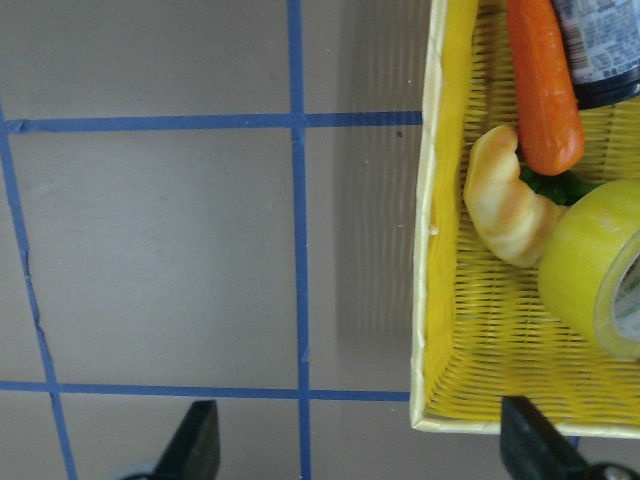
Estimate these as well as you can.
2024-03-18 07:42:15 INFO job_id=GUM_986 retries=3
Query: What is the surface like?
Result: It is a flat grey surface marked with a grid of blue tape.
Query: Say the depth of the point at x=87, y=279. Give it in mm. Digits only.
Result: 404
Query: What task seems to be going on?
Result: Possibly picking or placing items at a basket
Query: How much distance lies between the point at x=87, y=279 and the tan croissant located at x=510, y=199, point to point? Give it in mm. Digits only.
Result: 349
Query: closer one? the tan croissant located at x=510, y=199 / the point at x=77, y=238
Result: tan croissant located at x=510, y=199
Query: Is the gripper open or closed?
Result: The gripper's jaws are apart, so it is open.
Query: Between the point at x=506, y=245 and the point at x=151, y=195, which is nearer the lens?
Result: point at x=506, y=245
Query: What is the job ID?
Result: GUM_986
